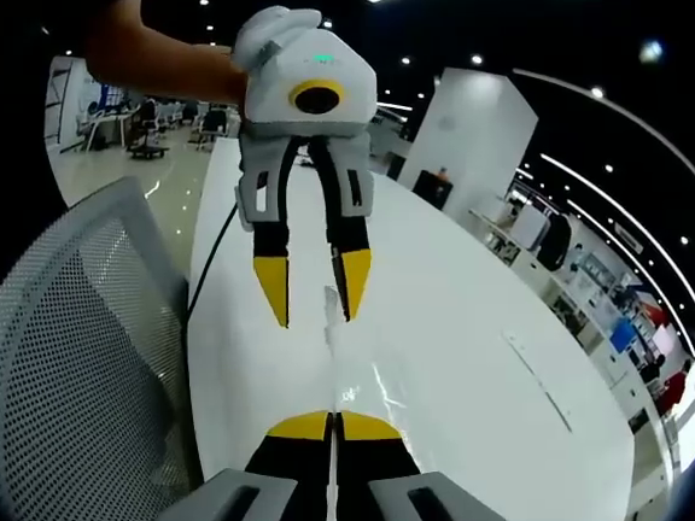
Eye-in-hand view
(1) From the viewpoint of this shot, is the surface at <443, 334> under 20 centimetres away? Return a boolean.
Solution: false
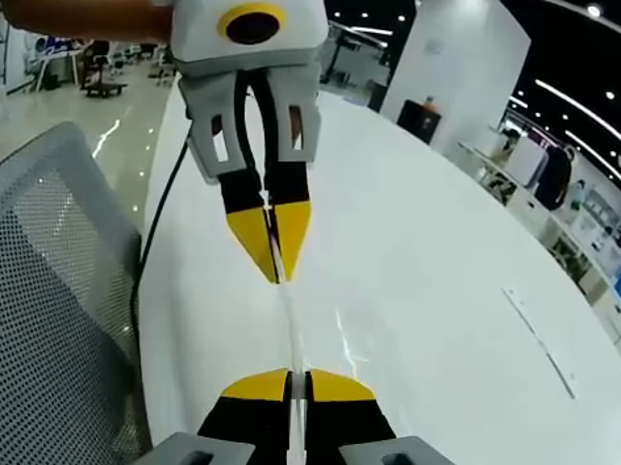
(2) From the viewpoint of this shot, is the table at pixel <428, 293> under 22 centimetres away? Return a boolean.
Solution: false
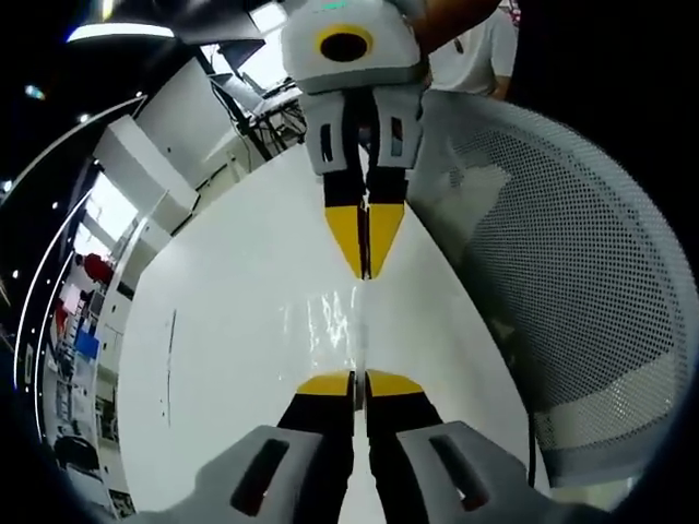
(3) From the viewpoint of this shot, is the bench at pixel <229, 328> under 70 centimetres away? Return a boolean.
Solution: true
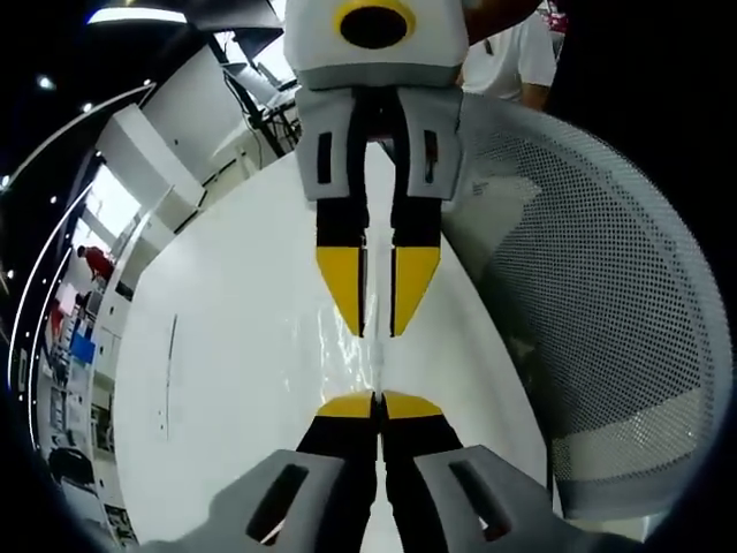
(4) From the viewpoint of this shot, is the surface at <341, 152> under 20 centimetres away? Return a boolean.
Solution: true
